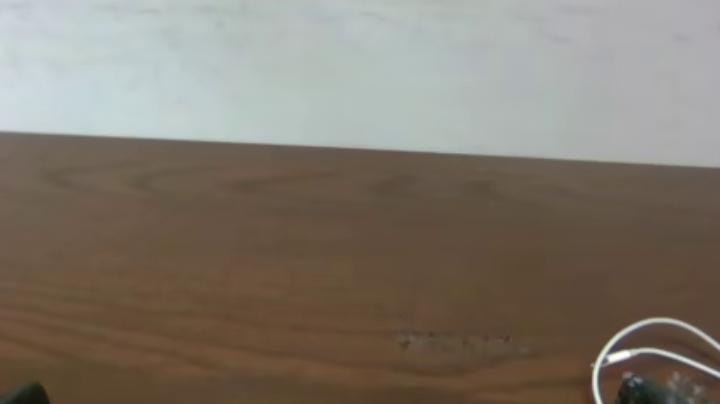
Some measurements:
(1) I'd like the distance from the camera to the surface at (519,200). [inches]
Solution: Around 20.6 inches
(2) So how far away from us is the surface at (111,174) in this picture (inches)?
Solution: Around 21.2 inches
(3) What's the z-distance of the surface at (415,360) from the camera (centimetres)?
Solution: Around 33.7 centimetres
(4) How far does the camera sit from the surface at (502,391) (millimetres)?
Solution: Around 319 millimetres
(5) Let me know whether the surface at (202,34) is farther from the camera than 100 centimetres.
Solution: Nope
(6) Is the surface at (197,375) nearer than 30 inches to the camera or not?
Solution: Yep
